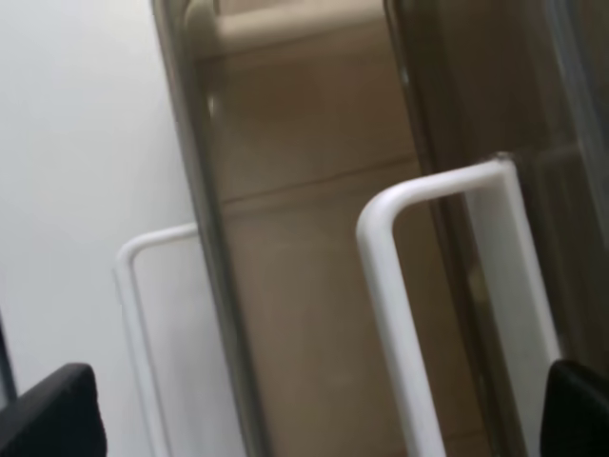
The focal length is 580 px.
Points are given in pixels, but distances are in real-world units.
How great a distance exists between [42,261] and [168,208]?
0.061 m

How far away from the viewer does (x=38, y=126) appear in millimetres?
263

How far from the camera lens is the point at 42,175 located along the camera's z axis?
263mm

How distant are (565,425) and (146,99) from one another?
225 millimetres

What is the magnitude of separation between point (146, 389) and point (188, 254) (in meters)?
0.063

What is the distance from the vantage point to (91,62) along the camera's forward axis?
0.864 ft

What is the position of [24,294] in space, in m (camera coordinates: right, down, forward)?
(-0.127, 0.029, 0.264)

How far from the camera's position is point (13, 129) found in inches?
10.31

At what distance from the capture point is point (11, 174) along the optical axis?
10.32 inches

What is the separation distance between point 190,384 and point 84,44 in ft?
0.530

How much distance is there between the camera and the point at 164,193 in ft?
0.877

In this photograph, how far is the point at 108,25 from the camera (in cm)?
26.3

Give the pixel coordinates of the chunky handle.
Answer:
(382, 277)

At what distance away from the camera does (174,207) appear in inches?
10.54

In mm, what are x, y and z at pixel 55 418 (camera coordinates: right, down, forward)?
(-40, 30, 94)
